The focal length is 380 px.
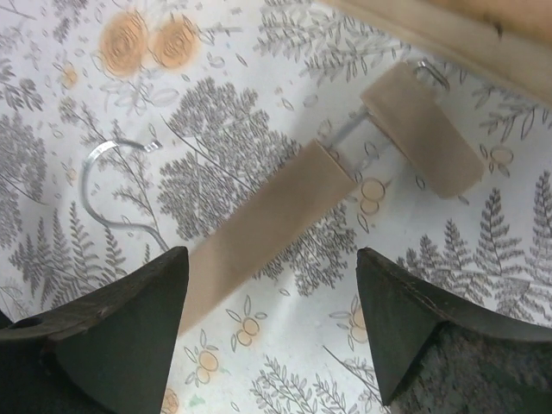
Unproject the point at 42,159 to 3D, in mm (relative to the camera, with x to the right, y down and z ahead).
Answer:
(-171, -35, 271)

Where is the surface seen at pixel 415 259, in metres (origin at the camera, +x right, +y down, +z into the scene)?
(0.062, 0.023, 0.166)

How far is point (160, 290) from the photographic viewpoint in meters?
0.113

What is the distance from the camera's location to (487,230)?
0.154 m

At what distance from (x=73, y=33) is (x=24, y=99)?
6.8cm

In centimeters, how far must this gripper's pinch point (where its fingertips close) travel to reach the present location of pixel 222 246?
6.5

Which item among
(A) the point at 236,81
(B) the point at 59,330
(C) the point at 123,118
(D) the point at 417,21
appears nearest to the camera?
(B) the point at 59,330

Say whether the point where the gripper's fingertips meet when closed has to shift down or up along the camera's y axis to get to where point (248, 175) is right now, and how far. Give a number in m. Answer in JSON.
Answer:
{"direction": "up", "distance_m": 0.036}

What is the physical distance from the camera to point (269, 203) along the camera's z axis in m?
0.194

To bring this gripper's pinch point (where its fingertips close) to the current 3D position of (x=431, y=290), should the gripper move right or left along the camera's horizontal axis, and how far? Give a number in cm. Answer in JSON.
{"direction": "right", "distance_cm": 4.2}

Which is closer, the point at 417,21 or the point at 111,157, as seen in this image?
the point at 417,21

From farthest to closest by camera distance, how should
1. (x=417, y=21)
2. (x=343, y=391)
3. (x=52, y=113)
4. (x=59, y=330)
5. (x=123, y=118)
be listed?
(x=52, y=113) → (x=123, y=118) → (x=343, y=391) → (x=417, y=21) → (x=59, y=330)

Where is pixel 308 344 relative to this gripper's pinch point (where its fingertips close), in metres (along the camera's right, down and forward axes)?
(0.018, 0.050, 0.039)

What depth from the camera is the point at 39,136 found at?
27.1 centimetres

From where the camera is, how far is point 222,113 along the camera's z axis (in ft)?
0.674

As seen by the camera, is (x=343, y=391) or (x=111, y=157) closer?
(x=343, y=391)

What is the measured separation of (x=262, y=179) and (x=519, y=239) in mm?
118

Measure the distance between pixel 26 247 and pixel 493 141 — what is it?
0.313 m

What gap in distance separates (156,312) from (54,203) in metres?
0.203

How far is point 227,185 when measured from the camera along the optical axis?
0.205 metres

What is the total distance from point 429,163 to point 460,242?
1.42 inches

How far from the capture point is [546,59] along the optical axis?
0.107 meters

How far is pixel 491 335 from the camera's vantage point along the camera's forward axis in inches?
2.41

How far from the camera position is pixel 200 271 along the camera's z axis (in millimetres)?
213

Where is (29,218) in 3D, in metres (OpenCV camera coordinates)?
(-0.186, 0.009, 0.278)

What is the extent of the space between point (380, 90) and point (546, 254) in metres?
0.095
